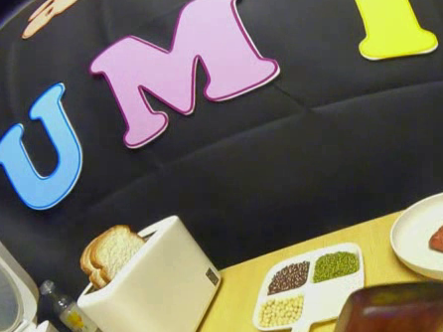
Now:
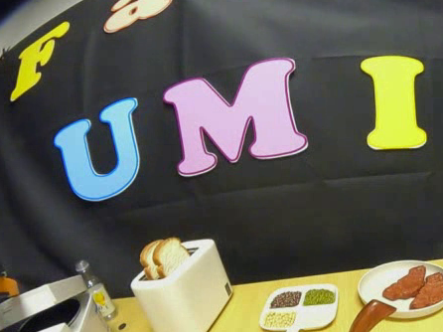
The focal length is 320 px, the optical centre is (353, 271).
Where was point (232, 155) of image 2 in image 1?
[186, 106]
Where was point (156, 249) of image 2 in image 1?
[94, 247]
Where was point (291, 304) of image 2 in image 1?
[296, 284]
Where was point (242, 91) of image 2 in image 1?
[180, 32]
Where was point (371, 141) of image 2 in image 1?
[366, 51]
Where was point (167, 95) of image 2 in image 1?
[94, 66]
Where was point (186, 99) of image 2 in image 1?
[115, 63]
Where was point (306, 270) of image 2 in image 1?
[316, 228]
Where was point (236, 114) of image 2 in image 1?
[179, 59]
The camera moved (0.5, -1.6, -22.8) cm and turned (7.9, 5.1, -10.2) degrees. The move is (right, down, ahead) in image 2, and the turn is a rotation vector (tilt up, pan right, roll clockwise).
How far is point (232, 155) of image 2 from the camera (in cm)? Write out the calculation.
In image 1: (186, 106)
Lens distortion: too large to triangulate
Estimated depth ≈ 71.9 cm
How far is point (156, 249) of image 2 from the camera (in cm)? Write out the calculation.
In image 1: (94, 247)
Lens distortion: too large to triangulate
Estimated depth ≈ 54.3 cm
